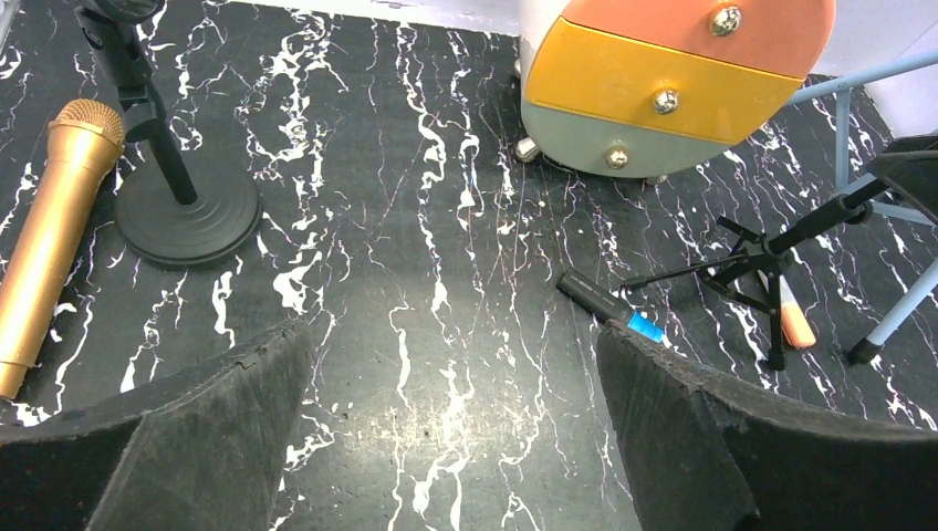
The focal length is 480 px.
Side of the gold microphone at pixel (86, 129) the gripper is on (as seen in the image): right
the on-screen vertical direction for getting the gold microphone at pixel (86, 129) to the round-based black mic stand at pixel (187, 221) is down
To be in the horizontal centre of the wrist-camera image, the round-based black mic stand at pixel (187, 221) would need to be nudged to the right.
